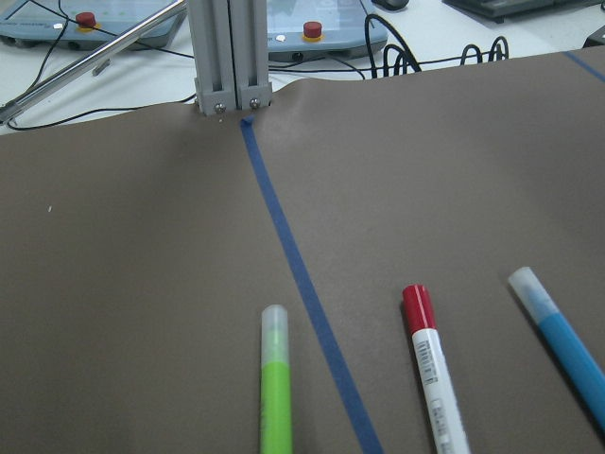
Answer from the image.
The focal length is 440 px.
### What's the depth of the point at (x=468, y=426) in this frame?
23.1 cm.

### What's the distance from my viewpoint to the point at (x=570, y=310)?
28.1 cm.

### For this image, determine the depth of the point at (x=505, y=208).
34.2 cm.

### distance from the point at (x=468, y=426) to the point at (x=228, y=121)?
30.8 cm.

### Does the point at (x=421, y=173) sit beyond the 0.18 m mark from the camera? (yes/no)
Yes.

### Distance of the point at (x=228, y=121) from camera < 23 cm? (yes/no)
No.

